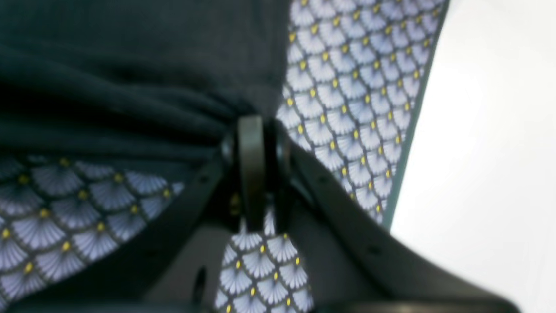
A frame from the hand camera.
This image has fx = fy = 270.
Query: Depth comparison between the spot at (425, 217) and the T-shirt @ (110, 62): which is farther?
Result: the spot at (425, 217)
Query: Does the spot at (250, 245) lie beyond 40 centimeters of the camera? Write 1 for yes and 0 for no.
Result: 0
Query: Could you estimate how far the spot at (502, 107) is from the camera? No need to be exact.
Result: 38 centimeters from the camera.
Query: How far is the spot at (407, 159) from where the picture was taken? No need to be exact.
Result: Roughly 32 centimeters from the viewpoint.
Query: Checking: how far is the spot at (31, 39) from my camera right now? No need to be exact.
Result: Around 18 centimeters.
